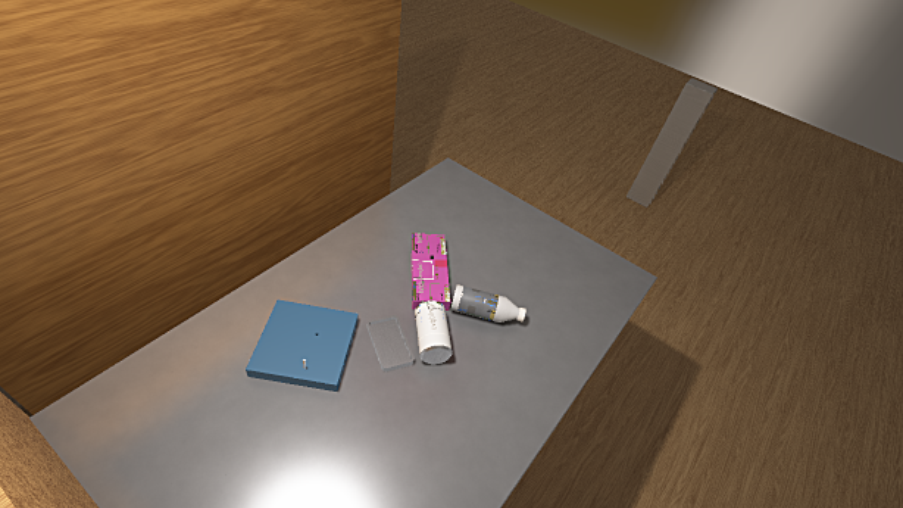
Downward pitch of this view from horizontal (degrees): 44 degrees
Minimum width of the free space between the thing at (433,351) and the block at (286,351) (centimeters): 12.0 cm
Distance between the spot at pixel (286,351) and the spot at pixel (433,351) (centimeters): 28.8 cm
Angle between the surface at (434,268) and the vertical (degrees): 90 degrees
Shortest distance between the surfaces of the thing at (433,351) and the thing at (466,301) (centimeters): 2.0 cm
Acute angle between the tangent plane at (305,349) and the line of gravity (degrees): 90 degrees
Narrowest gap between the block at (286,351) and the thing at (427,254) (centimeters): 12.3 cm
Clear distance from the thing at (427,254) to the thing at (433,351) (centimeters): 2.0 cm
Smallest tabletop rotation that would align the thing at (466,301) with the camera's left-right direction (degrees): 12 degrees
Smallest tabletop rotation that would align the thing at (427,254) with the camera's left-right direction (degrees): 86 degrees
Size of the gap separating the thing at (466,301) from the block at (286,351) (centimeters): 20.3 cm
